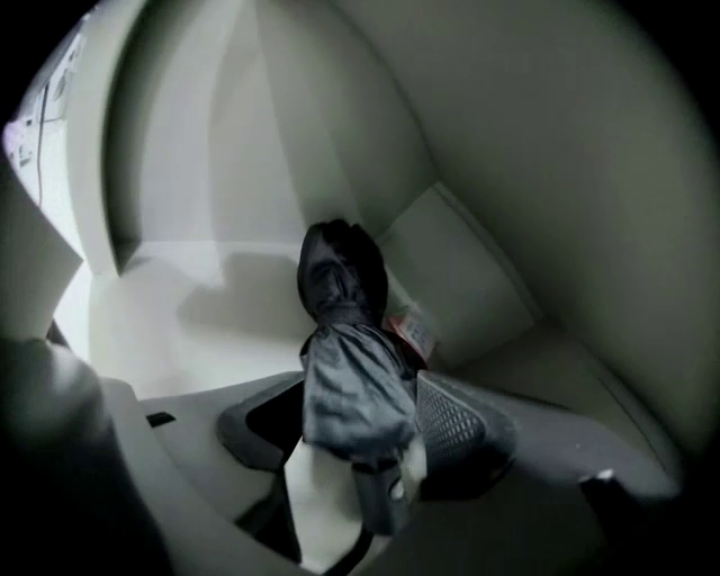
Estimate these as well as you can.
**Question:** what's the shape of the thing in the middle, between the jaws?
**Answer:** long and pinched in the middle, a bit like an hourglass

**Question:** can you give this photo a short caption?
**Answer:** a gripper at a bundle of dark, shiny fabric in a pale container.

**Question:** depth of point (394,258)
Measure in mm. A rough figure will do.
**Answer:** About 311 mm.

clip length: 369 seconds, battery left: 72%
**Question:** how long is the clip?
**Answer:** 369 seconds

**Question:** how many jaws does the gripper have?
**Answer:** two

